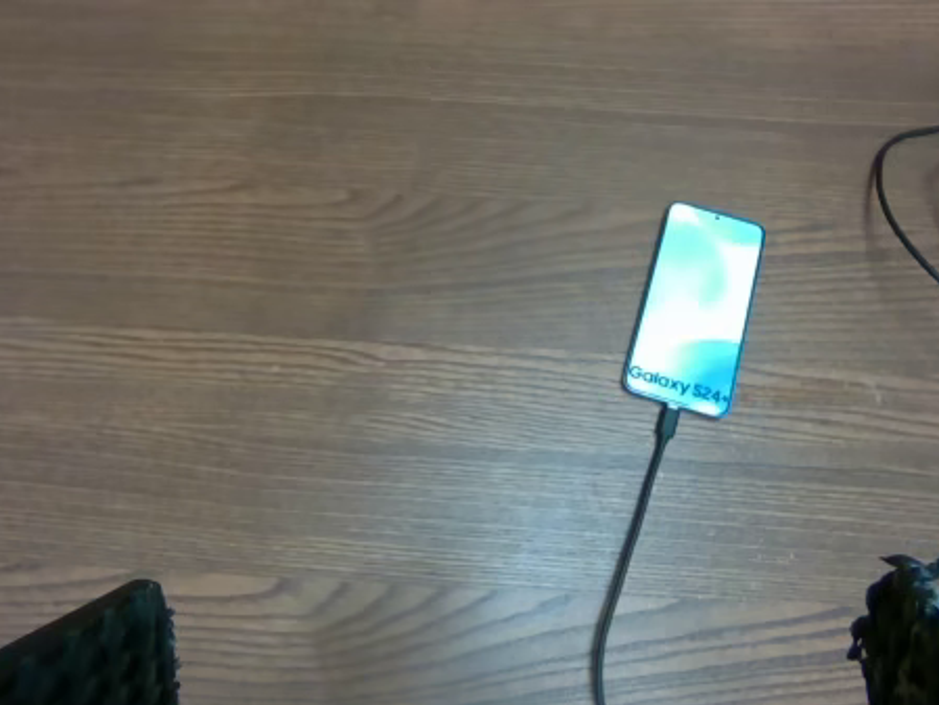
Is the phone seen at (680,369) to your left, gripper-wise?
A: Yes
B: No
B
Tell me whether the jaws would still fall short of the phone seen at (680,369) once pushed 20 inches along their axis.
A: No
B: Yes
A
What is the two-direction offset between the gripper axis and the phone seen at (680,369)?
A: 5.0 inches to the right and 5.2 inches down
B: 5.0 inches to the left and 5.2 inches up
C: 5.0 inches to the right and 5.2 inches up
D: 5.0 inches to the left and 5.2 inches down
A
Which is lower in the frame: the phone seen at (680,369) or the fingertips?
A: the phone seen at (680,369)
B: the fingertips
B
